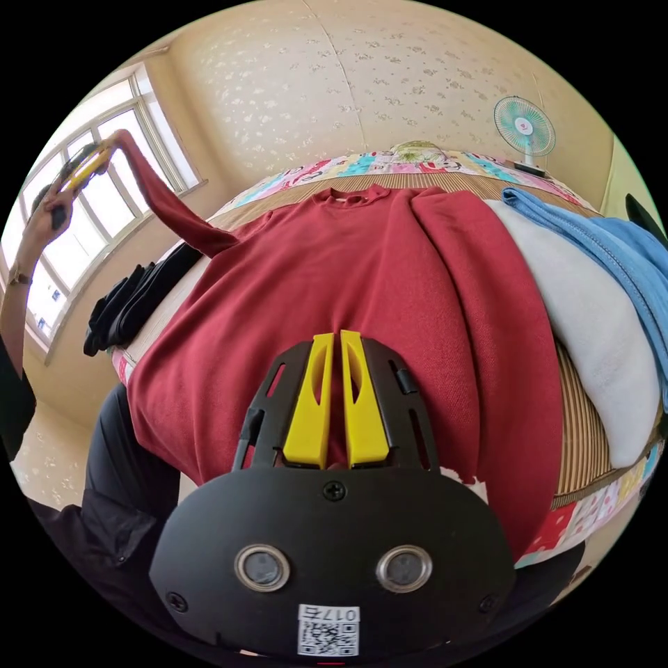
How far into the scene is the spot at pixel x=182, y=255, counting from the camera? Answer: I'd say 0.487 m.
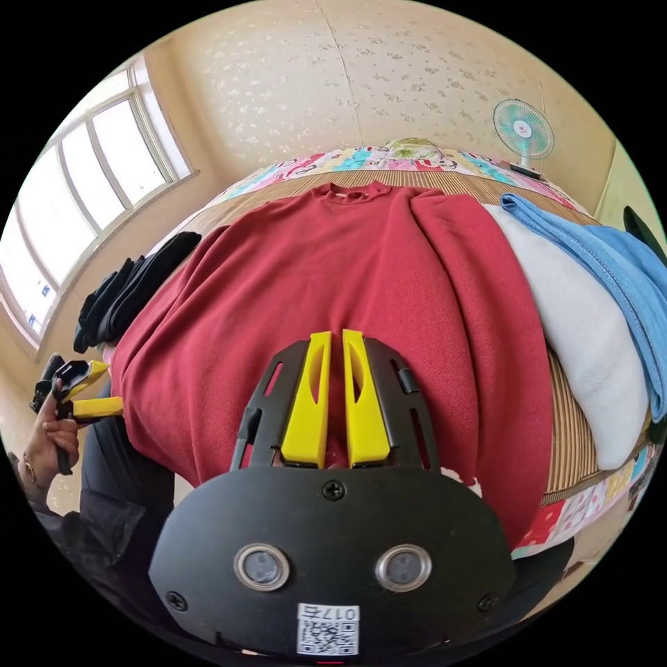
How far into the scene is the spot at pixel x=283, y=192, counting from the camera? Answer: I'd say 0.621 m.
